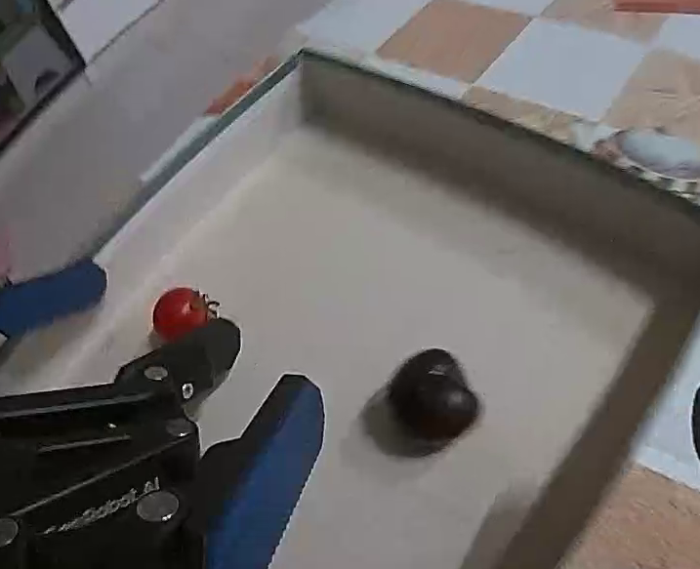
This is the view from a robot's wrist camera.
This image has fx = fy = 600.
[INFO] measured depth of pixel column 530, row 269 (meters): 0.20
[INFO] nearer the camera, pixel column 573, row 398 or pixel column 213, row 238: pixel column 573, row 398
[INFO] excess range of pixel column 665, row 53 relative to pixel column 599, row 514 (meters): 0.09
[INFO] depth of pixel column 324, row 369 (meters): 0.21
